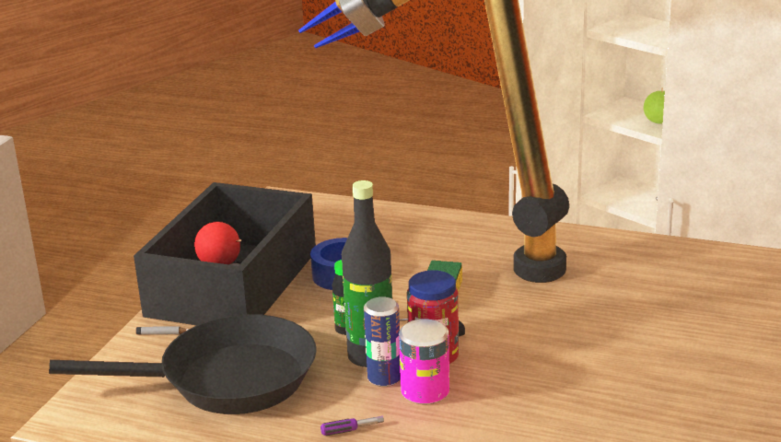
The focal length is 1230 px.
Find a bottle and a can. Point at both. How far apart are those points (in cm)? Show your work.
Bottle: pixel (363, 270), depth ≈ 186.3 cm
Can: pixel (382, 341), depth ≈ 185.0 cm
Gap in the image plane ≈ 11.0 cm
Depth gap = 186.3 − 185.0 = 1.3 cm
Distance = √(gap in the image plane² + depth gap²) = √(11.0² + 1.3²) = 11.1 cm
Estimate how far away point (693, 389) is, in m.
1.85
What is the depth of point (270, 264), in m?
2.10
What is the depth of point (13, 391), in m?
3.26
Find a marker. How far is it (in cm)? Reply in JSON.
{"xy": [159, 331], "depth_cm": 204.5}
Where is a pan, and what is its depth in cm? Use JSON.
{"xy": [223, 363], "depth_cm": 196.0}
